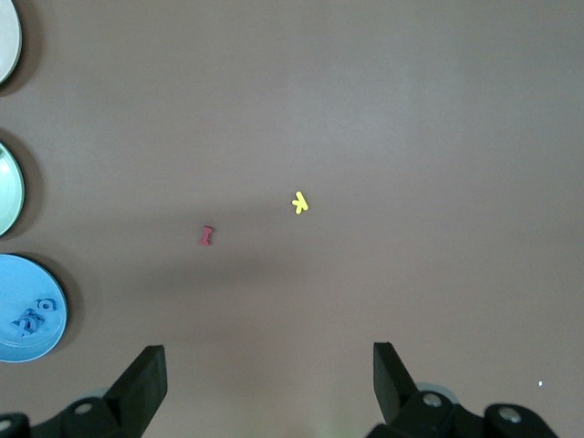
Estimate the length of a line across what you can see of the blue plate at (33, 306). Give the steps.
Physical span ≈ 17.4 cm
Opposite edges: (33, 262), (33, 359)
Apparent span = 359 - 262 = 97 px
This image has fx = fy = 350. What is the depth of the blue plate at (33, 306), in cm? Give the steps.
Depth = focal length × physical span / apparent span = 350 × 17.4 / 97 = 62.8 cm
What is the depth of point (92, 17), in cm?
55.0
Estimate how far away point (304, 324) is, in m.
0.631
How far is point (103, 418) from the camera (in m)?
0.098
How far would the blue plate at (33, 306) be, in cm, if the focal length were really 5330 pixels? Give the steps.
Depth = focal length × physical span / apparent span = 5330 × 17.4 / 97 = 956.1 cm
